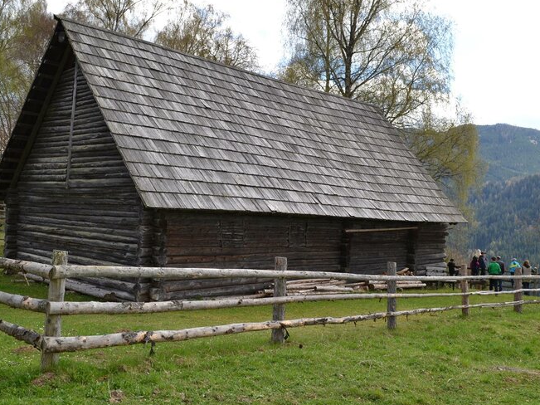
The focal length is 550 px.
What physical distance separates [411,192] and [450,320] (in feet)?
27.4

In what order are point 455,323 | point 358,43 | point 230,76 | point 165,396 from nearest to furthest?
point 165,396, point 455,323, point 230,76, point 358,43

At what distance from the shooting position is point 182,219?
40.1 feet

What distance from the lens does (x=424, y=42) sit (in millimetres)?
27927

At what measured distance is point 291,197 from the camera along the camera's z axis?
14.2 meters

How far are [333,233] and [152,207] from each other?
6666 millimetres

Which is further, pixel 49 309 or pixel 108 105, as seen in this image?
pixel 108 105

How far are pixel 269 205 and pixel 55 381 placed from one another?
8.59 meters

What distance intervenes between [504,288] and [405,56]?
12.4m

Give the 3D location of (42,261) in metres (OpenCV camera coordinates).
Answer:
(-6.24, 1.60, 15.38)

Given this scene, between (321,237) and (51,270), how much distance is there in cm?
1102

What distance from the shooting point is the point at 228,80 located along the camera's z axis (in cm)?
1713

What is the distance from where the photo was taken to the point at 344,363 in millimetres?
6802

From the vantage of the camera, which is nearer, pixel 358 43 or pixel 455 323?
pixel 455 323

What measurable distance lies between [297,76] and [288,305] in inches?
737

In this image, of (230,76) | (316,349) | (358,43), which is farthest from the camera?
(358,43)

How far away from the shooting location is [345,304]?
14106mm

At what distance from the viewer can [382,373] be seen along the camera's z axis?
21.6 ft

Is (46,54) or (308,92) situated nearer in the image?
(46,54)

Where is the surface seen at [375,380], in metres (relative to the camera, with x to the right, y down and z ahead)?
(1.19, 2.01, 6.25)

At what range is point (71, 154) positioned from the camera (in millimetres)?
13977

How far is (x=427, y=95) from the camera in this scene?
2809cm

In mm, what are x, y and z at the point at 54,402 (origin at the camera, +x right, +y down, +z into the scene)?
(-1802, 1668, 4687)
